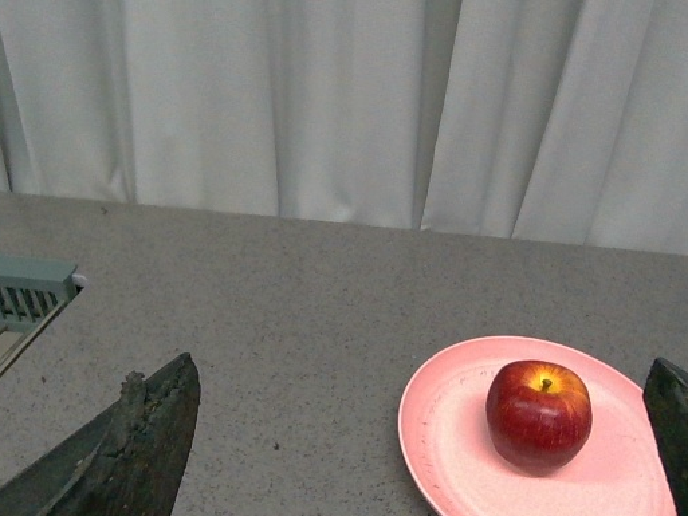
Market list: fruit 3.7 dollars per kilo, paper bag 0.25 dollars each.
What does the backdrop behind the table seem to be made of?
Pale draped fabric
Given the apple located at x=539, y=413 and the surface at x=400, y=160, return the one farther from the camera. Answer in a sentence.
From the camera's viewpoint, the farther of the apple located at x=539, y=413 and the surface at x=400, y=160 is the surface at x=400, y=160.
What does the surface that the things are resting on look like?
A flat, speckled grey surface
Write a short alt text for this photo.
A piece of fruit sits on a round pink plate, with part of a slatted object at the left edge.
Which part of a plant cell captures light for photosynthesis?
The chloroplast
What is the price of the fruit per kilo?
3.7 dollars
